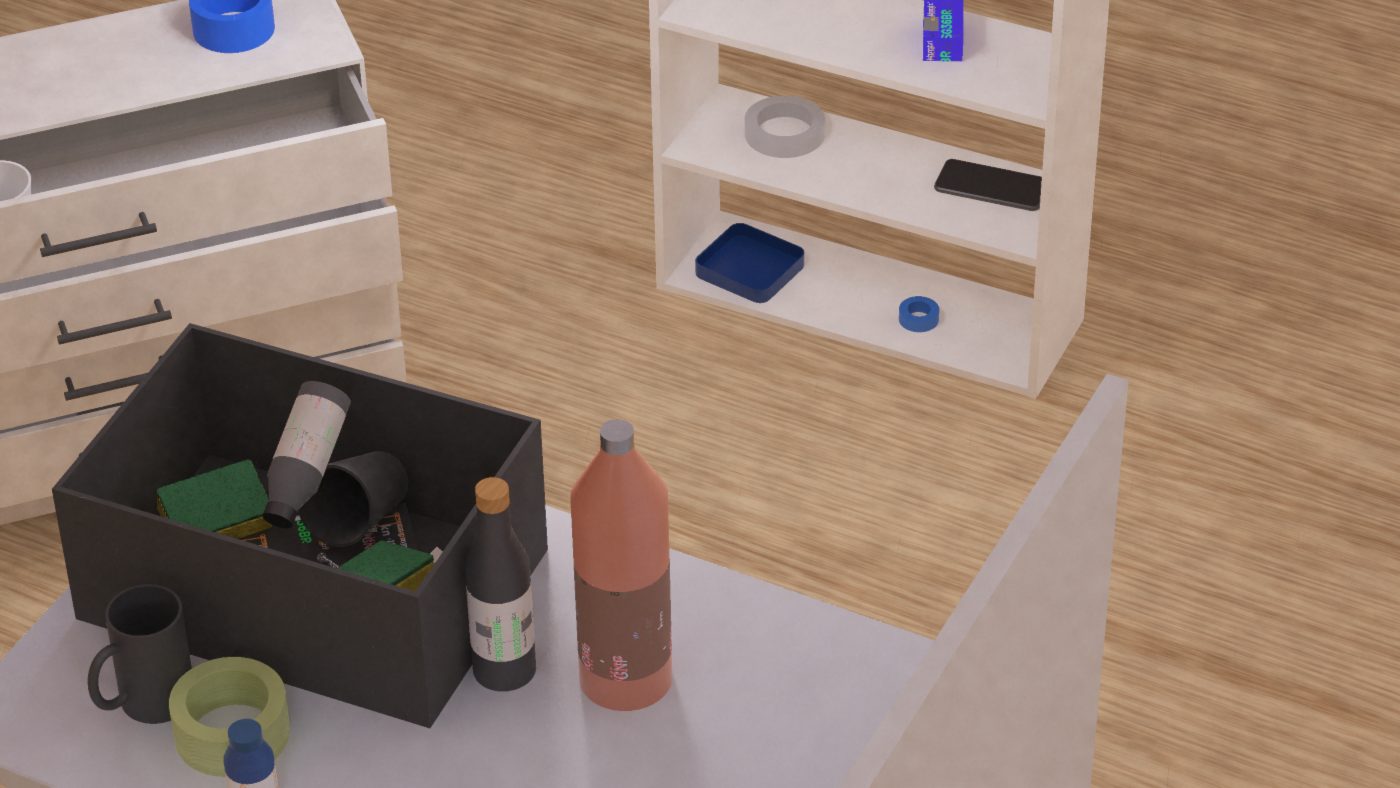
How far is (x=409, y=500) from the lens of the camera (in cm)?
337.2

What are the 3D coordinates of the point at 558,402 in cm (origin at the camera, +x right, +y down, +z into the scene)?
(-18.9, 1.1, 456.7)

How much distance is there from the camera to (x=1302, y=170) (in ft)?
16.185

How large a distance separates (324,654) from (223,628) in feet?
0.352

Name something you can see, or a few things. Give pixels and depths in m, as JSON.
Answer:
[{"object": "mug", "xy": [143, 652], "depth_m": 3.112}]

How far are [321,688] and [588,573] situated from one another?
0.988 feet

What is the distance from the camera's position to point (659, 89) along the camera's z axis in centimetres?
451.7

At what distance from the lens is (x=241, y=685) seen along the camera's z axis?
3.173 m

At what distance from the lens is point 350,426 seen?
333.9 cm

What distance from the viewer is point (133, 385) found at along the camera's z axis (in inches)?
165.17

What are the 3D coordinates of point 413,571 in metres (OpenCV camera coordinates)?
(-0.269, 0.166, 3.198)

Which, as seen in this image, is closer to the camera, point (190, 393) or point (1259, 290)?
point (190, 393)

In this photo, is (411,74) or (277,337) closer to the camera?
(277,337)

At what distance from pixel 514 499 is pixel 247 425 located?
336mm

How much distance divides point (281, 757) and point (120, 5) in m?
2.396

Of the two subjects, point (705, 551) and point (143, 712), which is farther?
point (705, 551)

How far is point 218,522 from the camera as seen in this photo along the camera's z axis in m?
3.273

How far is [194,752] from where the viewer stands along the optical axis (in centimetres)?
311.2
